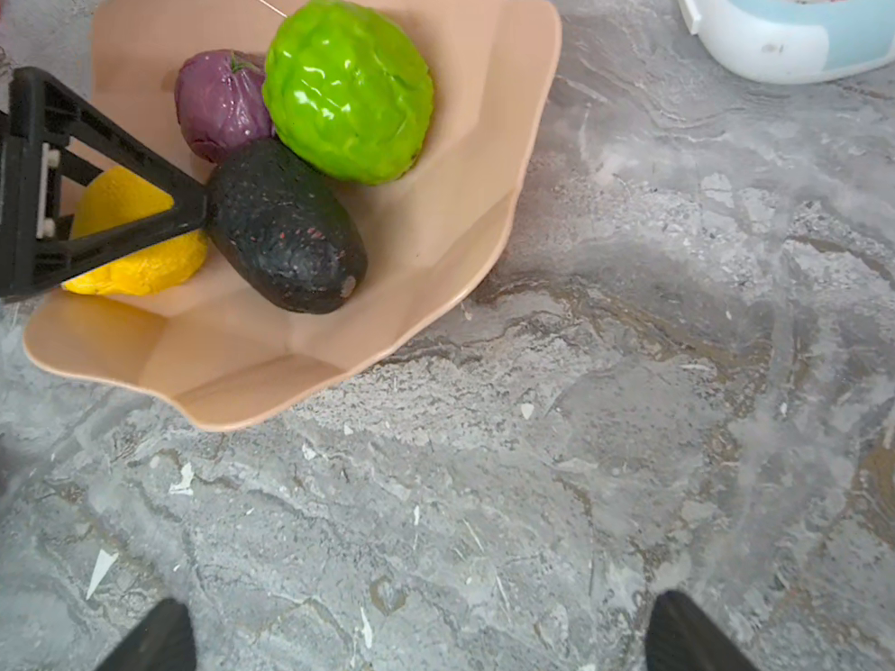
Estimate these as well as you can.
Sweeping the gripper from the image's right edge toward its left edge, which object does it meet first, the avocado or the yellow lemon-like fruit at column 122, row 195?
the avocado

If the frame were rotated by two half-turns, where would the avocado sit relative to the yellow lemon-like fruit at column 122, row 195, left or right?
right

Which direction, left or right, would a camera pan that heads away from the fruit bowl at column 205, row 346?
right

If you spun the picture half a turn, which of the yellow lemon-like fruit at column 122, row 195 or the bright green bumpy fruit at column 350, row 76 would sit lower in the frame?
the bright green bumpy fruit

